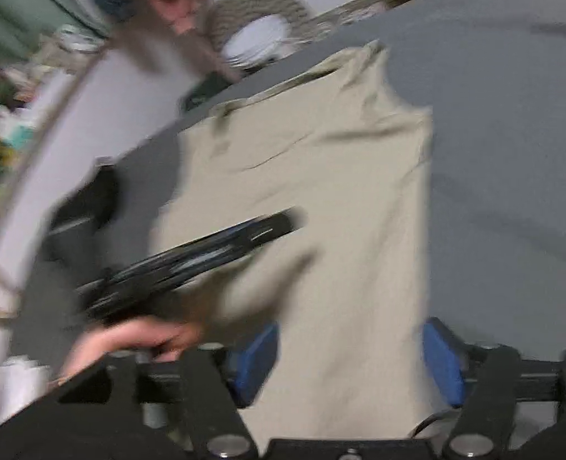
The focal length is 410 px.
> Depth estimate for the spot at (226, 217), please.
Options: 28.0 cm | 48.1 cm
48.1 cm
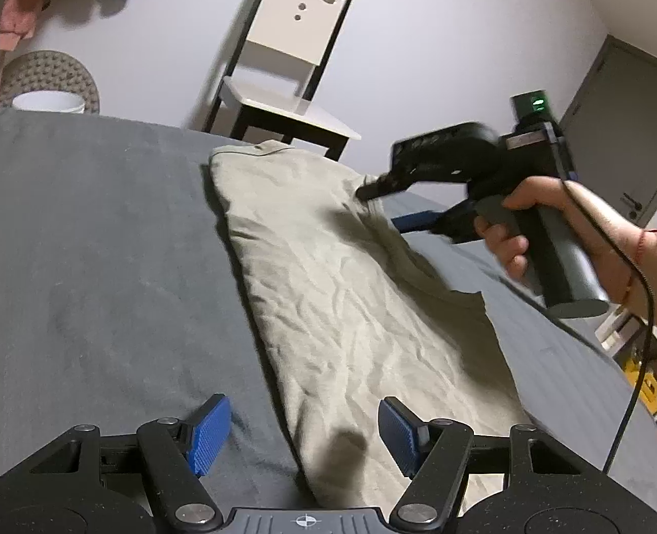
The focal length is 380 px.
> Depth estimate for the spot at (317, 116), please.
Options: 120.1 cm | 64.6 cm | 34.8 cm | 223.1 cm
120.1 cm
